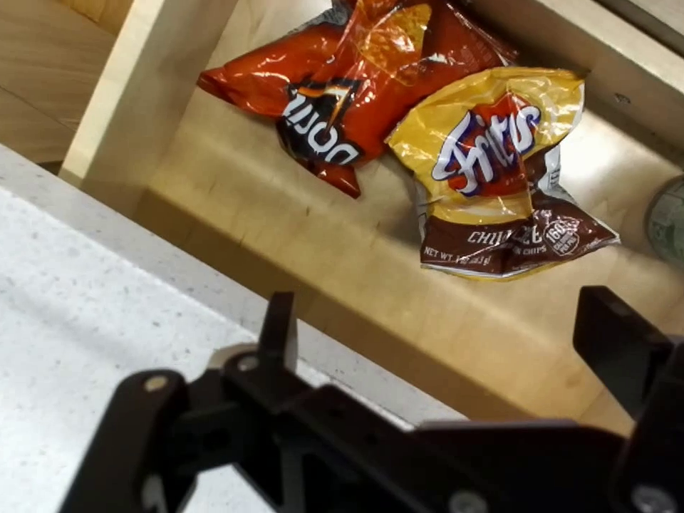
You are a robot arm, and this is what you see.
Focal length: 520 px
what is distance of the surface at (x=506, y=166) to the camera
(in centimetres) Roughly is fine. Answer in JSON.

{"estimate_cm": 27}

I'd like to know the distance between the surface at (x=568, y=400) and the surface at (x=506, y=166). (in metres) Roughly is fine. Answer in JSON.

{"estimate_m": 0.18}

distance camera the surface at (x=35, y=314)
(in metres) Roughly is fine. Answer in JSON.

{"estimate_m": 0.21}

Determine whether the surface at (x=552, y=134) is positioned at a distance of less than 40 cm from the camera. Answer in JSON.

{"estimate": true}

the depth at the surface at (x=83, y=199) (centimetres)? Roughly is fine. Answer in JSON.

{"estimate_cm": 23}

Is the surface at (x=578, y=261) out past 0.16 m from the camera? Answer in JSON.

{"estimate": true}

